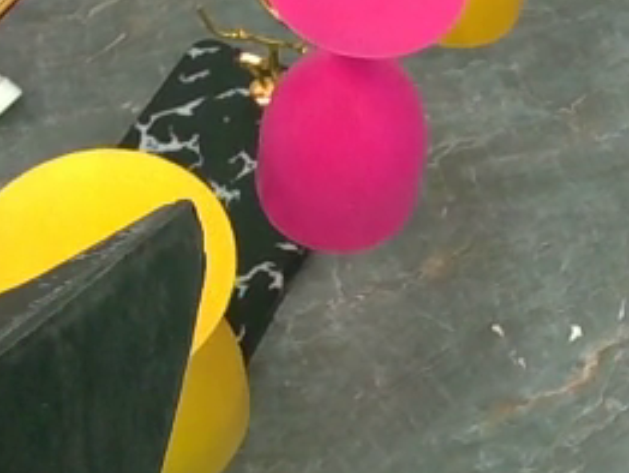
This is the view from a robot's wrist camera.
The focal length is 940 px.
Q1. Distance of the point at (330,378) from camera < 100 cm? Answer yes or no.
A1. Yes.

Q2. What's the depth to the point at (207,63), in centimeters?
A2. 64.6 cm.

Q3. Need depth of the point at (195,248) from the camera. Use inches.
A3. 6.1 in.

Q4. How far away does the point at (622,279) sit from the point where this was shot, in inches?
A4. 22.6 in.

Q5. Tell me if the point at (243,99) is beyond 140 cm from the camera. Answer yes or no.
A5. No.

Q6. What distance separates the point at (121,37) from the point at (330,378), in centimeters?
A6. 29.3 cm.

